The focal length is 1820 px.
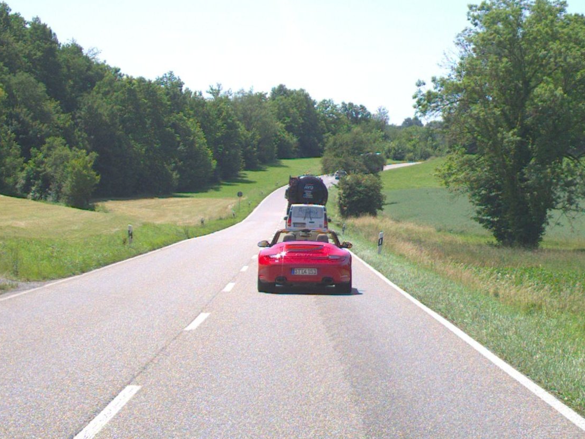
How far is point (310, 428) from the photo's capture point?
13101 millimetres

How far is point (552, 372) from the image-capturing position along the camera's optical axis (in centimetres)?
1710

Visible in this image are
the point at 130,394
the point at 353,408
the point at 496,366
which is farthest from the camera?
the point at 496,366

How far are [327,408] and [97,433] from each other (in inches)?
92.3

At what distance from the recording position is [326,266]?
34.0 m

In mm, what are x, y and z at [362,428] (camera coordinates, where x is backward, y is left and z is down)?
(-13133, -507, 1502)

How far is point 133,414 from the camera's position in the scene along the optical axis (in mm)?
14079

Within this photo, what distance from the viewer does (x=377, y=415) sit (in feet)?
45.7

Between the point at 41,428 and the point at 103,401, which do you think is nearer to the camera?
the point at 41,428

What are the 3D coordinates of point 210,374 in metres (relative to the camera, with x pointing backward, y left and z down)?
(-17.36, 0.78, 1.47)

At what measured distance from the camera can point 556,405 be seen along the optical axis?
14793 mm

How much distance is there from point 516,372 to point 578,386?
7.21 ft

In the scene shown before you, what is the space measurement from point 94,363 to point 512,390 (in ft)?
15.7

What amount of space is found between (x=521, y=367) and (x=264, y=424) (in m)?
5.82

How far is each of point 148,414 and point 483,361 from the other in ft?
20.1

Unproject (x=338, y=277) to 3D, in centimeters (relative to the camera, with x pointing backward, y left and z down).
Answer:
(-3423, -86, 109)

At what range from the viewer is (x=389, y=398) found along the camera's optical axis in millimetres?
15212

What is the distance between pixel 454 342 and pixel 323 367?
13.1ft

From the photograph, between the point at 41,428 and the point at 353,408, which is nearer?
the point at 41,428

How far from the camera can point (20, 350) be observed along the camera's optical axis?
19893mm

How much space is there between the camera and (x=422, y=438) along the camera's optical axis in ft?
41.0

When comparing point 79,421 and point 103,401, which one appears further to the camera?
point 103,401

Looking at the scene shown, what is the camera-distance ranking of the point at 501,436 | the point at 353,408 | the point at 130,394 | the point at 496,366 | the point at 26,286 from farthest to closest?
1. the point at 26,286
2. the point at 496,366
3. the point at 130,394
4. the point at 353,408
5. the point at 501,436
